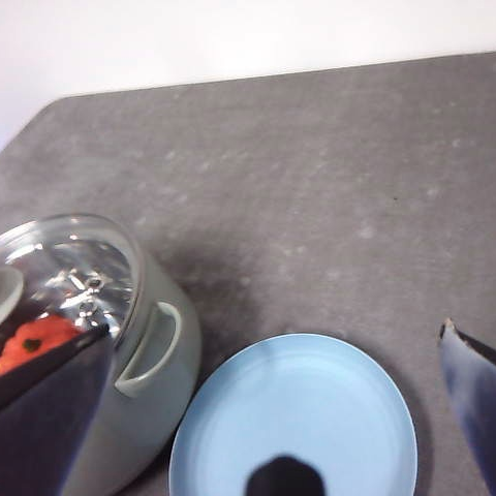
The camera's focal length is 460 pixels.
Tell me how to nudge the arm so it's aiming right at the plate near column 296, row 414. Answer in centimeters. Round it. Don't use digits.
two centimetres right, then twenty-one centimetres down

Project the fingertip-to-plate near column 296, row 414 vector onto the approach axis: how long is it? Answer in centimeters. Round it. Don't use digits.
twenty-one centimetres

